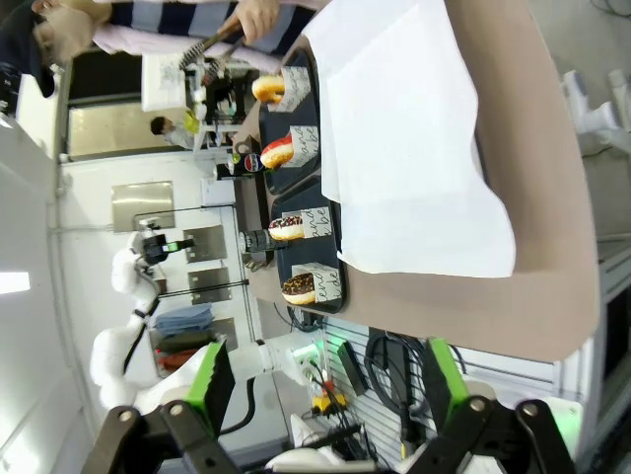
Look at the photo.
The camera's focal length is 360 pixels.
### Need depth of the surface at 589,398 from the camera. A rough figure will do.
258 millimetres

### what's the real distance the surface at 502,158 to the surface at 139,22
A rough figure will do.
782 millimetres

### closer to camera: the surface at 108,164 or the surface at 568,168?
the surface at 568,168

### Tell me how far into the scene the surface at 502,158 sits, measured from the camera. A rough figure will do.
303 millimetres

